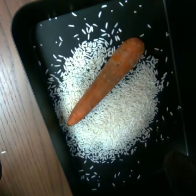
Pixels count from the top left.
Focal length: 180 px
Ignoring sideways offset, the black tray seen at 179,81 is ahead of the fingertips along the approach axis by 15.0 cm.
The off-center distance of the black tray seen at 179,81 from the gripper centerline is 13.0 cm right.
